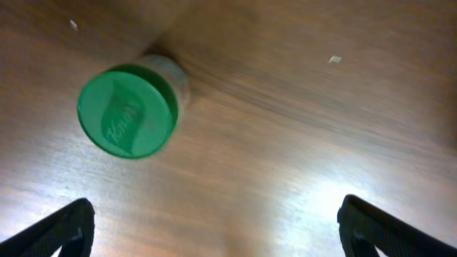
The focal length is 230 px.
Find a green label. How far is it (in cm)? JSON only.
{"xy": [123, 118], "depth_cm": 16.0}
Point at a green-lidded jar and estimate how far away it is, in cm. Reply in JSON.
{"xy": [133, 100], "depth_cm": 15.6}
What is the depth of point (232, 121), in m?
0.25
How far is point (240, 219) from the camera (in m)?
0.31
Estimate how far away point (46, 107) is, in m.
0.25
